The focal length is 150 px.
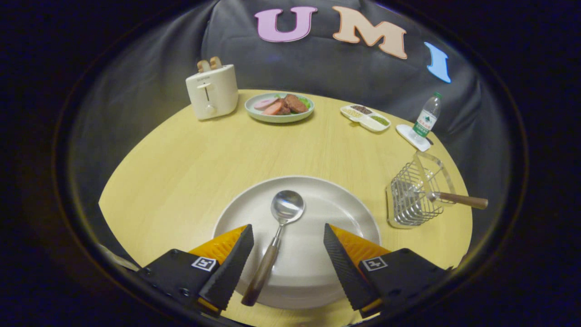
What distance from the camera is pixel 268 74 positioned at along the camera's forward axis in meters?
0.562

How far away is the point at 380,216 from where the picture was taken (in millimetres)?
211

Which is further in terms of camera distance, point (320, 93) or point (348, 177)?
point (320, 93)

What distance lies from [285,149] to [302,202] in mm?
147

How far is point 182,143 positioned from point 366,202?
45.5cm

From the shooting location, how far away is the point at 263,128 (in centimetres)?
36.5

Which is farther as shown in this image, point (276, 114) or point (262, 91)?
point (262, 91)

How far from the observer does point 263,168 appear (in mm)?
270

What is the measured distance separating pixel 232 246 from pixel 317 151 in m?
0.266

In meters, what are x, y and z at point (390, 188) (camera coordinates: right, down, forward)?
(0.173, 0.039, 0.227)

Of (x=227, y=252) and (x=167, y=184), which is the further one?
(x=167, y=184)

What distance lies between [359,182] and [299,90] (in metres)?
0.588

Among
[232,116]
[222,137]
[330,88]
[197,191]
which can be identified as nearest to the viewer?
[197,191]

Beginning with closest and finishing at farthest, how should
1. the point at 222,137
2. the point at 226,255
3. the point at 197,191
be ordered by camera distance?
the point at 226,255 < the point at 197,191 < the point at 222,137

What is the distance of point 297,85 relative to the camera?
591 mm

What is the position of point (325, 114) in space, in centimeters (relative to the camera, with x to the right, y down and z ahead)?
(10.1, -20.4, 44.6)

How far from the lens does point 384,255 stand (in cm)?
6.7

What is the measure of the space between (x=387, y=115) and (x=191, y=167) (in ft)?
2.400

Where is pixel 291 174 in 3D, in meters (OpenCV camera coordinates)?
(-0.005, 0.010, 0.264)

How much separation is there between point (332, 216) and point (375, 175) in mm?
148

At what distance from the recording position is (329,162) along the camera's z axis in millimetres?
292

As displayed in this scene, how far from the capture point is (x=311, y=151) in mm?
312

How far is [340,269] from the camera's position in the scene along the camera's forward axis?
0.278 feet
